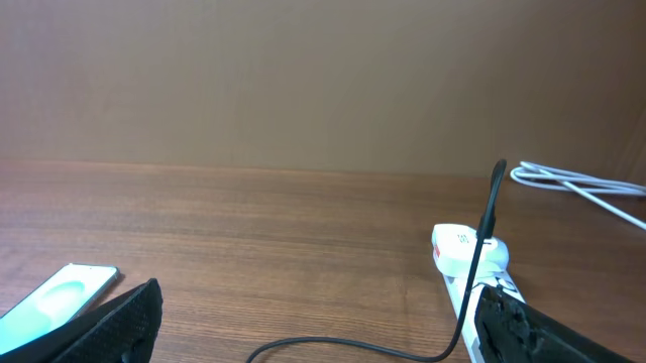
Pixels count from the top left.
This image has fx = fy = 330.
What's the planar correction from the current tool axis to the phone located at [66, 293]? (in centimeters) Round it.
Go 26 centimeters to the left and 17 centimeters down.
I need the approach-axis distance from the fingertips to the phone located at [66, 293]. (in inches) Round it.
It's 7 inches.
